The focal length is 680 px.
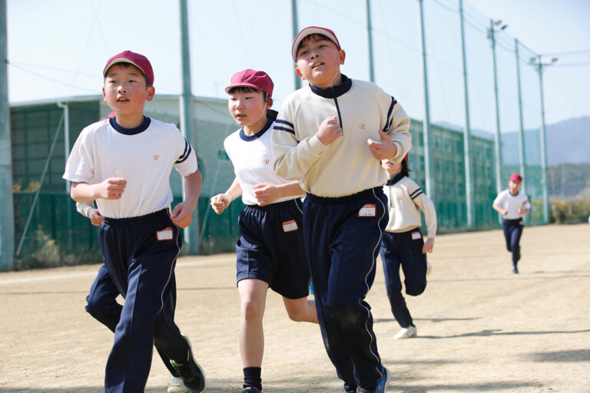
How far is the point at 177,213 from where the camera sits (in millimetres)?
3908

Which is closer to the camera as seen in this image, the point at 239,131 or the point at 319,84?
the point at 319,84

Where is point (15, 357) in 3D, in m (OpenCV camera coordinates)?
(-2.38, 1.37, 5.82)

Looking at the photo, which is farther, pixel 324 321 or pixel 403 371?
pixel 403 371

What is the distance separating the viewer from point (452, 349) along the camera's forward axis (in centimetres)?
564

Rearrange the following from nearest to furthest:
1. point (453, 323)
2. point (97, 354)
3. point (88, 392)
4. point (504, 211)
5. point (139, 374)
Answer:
1. point (139, 374)
2. point (88, 392)
3. point (97, 354)
4. point (453, 323)
5. point (504, 211)

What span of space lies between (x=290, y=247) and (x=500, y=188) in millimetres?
47333

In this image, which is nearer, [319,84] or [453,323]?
[319,84]

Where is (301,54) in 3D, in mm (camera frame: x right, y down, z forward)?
(37, -804, 3854)

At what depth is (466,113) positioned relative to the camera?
43.7 metres

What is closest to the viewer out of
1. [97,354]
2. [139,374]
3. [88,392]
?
[139,374]

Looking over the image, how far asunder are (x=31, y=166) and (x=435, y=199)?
24720 millimetres

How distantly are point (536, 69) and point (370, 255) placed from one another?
60.8m

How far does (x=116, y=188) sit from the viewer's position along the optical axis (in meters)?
3.49

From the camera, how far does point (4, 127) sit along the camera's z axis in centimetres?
1675

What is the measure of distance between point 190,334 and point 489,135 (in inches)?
1751

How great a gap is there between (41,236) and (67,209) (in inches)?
48.0

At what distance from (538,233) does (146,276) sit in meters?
34.2

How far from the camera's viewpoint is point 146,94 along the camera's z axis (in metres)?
3.99

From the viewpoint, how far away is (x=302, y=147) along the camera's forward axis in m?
3.62

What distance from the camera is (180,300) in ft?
32.9

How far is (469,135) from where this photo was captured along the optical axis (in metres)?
43.9

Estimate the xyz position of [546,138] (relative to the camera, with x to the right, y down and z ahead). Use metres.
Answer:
(23.03, -5.31, 62.53)
